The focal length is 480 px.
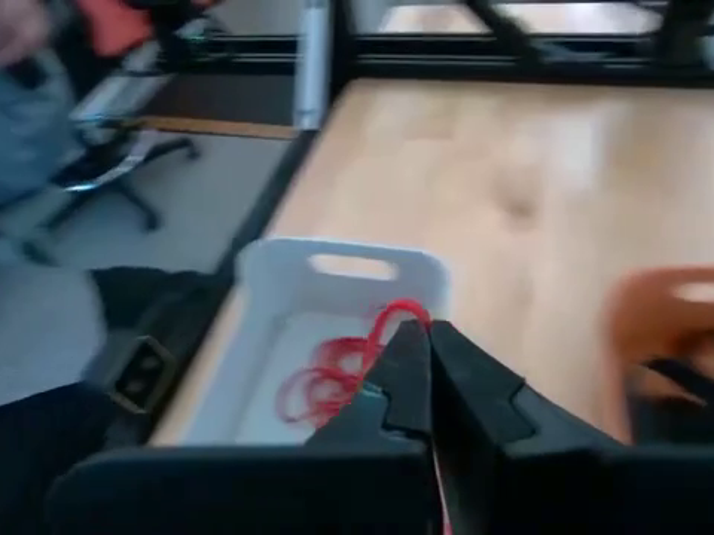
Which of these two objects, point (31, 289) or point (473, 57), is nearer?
point (473, 57)

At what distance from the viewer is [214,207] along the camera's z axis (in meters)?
1.689

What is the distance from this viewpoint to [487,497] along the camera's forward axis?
0.063 meters

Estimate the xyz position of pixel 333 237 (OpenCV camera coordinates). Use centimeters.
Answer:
(-2.0, -2.7, 42.9)

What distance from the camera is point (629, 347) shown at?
285mm

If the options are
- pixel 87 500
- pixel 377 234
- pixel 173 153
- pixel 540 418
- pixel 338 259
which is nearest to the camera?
pixel 87 500

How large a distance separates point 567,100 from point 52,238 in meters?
1.780

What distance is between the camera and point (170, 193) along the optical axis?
1.777 meters

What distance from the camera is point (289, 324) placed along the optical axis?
372 millimetres

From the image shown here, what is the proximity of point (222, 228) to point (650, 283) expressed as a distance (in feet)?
4.894

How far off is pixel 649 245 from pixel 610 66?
0.228m

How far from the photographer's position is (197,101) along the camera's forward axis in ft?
7.043

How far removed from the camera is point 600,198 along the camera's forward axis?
0.403 metres

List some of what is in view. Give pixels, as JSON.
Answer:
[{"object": "thin red-pink rubber band", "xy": [399, 318]}]

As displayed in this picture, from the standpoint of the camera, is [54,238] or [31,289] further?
[54,238]

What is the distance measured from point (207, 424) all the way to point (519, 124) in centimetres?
39.7

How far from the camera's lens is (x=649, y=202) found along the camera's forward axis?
1.285ft

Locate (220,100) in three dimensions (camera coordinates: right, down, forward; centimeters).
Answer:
(-59.0, -72.8, 212.2)
